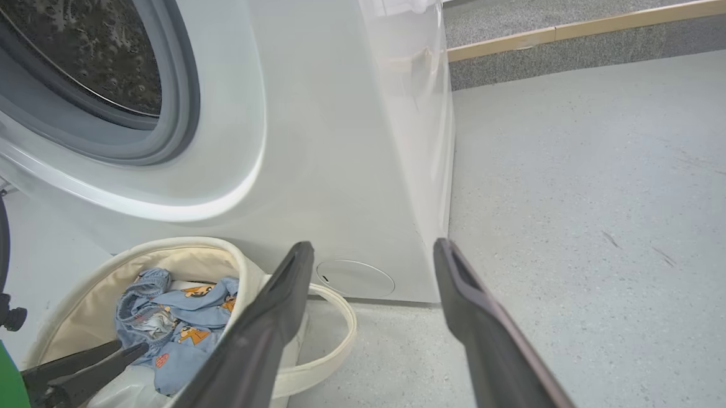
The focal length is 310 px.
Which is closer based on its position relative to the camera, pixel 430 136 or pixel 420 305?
pixel 430 136

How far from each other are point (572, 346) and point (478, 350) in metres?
0.398

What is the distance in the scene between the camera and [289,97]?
0.219m

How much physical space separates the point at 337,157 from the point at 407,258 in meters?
0.153

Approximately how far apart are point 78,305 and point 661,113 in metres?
1.055

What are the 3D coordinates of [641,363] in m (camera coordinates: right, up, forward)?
(0.320, -0.184, 0.326)

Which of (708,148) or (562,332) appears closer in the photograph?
(562,332)

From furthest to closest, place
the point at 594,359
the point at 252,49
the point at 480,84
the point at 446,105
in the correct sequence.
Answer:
the point at 480,84
the point at 446,105
the point at 594,359
the point at 252,49

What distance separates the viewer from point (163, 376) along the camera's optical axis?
35.8cm

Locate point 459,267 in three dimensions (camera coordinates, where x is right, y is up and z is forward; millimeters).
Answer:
(29, -19, 92)

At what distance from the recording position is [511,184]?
57.1 centimetres

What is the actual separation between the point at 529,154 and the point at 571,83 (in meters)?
0.292

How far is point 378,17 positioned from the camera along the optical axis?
0.657 feet

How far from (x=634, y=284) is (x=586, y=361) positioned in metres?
0.133

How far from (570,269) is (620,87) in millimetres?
524

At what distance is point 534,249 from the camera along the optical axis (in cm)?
46.7

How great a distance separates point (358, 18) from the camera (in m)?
0.176

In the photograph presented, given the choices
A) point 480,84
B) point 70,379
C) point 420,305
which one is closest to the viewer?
point 70,379

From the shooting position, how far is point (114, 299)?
437mm

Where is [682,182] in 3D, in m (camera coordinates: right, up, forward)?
(0.521, 0.035, 0.463)

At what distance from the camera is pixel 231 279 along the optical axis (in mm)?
411

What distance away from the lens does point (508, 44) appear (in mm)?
750
